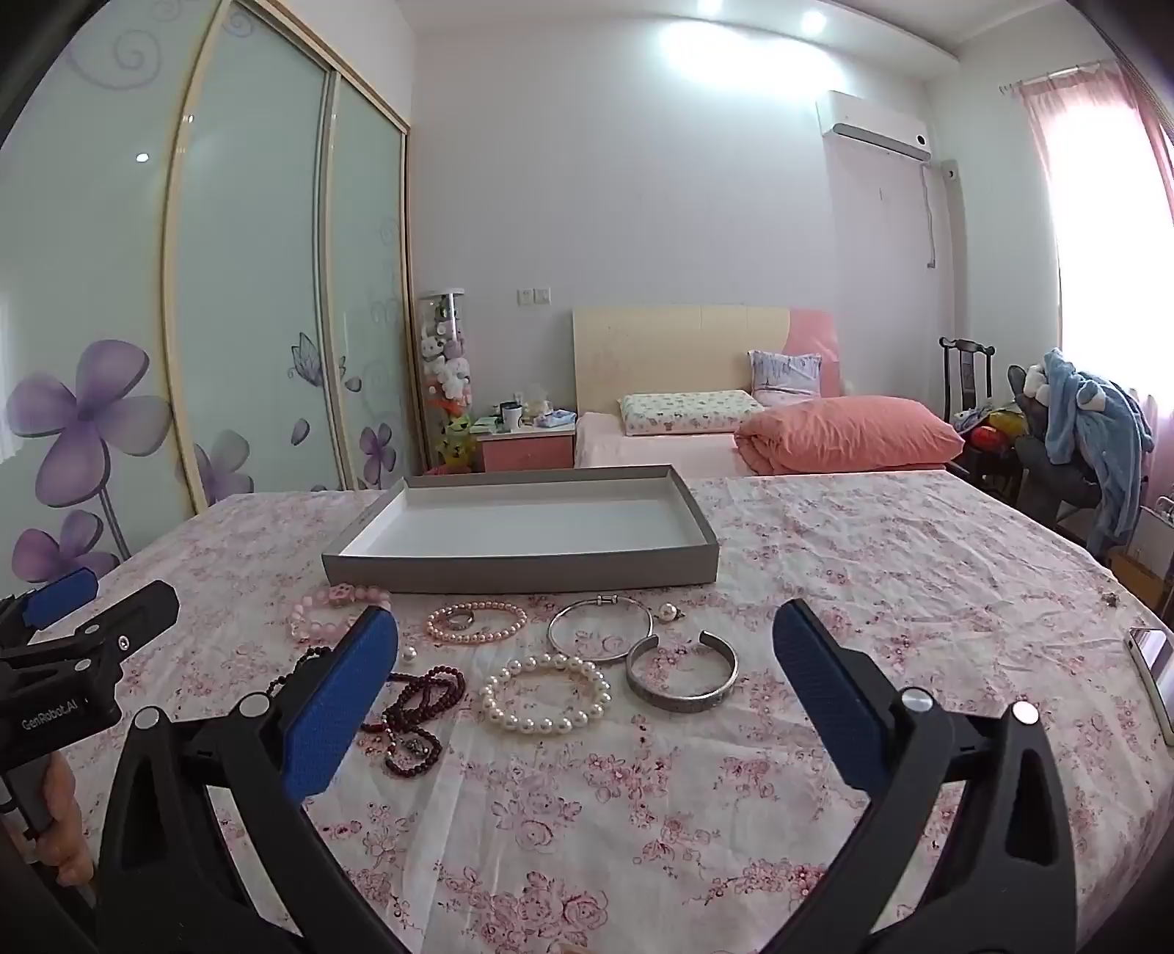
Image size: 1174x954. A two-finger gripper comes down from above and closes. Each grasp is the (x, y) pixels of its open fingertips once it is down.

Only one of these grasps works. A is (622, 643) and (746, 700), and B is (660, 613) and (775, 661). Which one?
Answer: A

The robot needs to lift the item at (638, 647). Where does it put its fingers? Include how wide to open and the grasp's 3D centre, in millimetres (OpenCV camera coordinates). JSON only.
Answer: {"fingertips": [[608, 666], [755, 675]], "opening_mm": 87, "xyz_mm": [55, 113, 241]}

